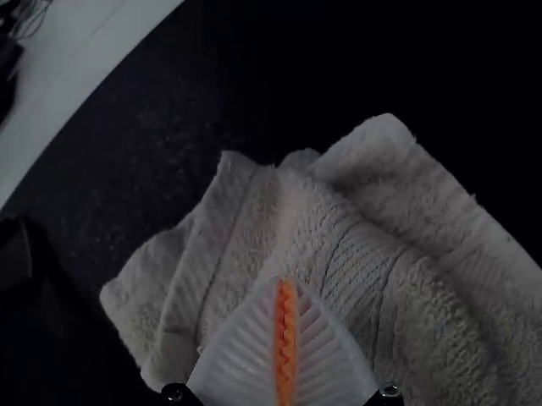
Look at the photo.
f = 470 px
[request] Which sits closer to the camera, pixel (450, 272) or pixel (63, 143), in this frame?
1) pixel (450, 272)
2) pixel (63, 143)
[reply] 1)
[request] Which sits closer to the camera, pixel (412, 279) or pixel (110, 68), in this frame?
1) pixel (110, 68)
2) pixel (412, 279)
[reply] 2)
[request] Which sits closer to the camera, pixel (385, 309) or pixel (59, 200), in this frame?
1) pixel (385, 309)
2) pixel (59, 200)
[reply] 1)
